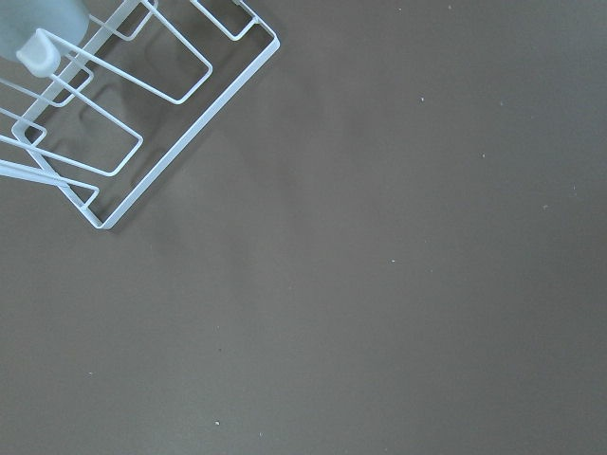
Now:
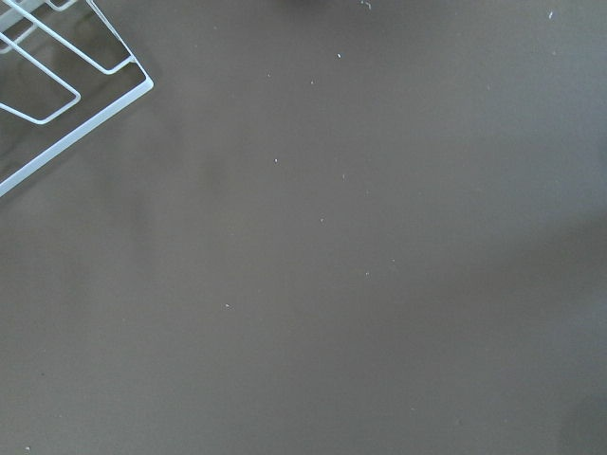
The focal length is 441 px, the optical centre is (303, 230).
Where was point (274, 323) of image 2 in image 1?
[447, 273]
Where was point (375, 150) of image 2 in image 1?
[534, 68]
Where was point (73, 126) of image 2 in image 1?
[208, 102]
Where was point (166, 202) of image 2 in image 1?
[313, 163]
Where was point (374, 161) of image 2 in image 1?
[535, 81]
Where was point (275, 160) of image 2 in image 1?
[422, 99]
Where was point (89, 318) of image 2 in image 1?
[255, 290]
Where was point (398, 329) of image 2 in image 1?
[591, 263]
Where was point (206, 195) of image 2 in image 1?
[353, 149]
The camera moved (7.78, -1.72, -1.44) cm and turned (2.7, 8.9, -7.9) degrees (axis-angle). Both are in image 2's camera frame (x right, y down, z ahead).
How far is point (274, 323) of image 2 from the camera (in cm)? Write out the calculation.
Match in image 1: (447, 273)
Lens distortion: small
Without the rotation = (447, 273) rotated by (-2.7, -8.9, 7.9) degrees = (367, 306)
Parallax in x = 367 − 274 = 93 px
Pixels from centre = 367 − 303 = 64 px
Depth = (focal length × move right − pixels from centre × move ahead) / parallax = (441 × 7.78 − 64 × (-1.44)) / 93 = (3430.98 − (-92.16)) / 93 = 3523.14 / 93 = 37.9 cm
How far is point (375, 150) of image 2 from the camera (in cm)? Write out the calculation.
Match in image 1: (534, 68)
Lens distortion: small
Without the rotation = (534, 68) rotated by (-2.7, -8.9, 7.9) degrees = (467, 127)
Parallax in x = 467 − 375 = 92 px
Pixels from centre = 467 − 303 = 164 px
Depth = (focal length × move right − pixels from centre × move ahead) / parallax = (441 × 7.78 − 164 × (-1.44)) / 92 = (3430.98 − (-236.16)) / 92 = 3667.14 / 92 = 39.9 cm
